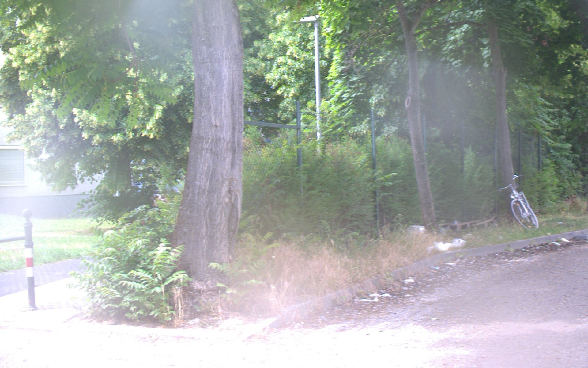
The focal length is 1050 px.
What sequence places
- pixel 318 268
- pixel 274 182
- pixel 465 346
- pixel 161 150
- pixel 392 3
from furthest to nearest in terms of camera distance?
pixel 161 150
pixel 392 3
pixel 274 182
pixel 318 268
pixel 465 346

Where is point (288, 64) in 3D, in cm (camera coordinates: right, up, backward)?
(-7, 268, -2442)

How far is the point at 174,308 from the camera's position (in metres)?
9.31

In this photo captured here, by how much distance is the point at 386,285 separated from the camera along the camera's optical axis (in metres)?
11.8

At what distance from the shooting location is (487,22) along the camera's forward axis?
2091 centimetres

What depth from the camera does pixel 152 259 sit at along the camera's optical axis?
9.67m

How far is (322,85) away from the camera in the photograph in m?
24.7

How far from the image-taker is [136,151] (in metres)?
27.3

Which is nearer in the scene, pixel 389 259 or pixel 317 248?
pixel 317 248

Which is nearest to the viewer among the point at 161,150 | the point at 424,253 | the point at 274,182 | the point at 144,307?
the point at 144,307

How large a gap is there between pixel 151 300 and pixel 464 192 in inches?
434

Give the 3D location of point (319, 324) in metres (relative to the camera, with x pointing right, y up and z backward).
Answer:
(0.26, -1.31, -9.60)

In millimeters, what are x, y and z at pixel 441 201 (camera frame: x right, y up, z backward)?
(2224, -319, -15600)

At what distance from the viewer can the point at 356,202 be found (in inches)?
556

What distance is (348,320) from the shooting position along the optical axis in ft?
32.3

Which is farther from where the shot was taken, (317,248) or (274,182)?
(274,182)

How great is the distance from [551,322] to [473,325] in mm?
731

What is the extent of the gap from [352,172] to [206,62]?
4927mm

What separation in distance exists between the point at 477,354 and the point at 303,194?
4.70m

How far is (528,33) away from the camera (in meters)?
18.2

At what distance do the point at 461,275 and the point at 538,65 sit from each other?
12.2m

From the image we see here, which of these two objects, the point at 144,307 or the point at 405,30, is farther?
the point at 405,30

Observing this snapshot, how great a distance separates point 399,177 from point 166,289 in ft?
23.2
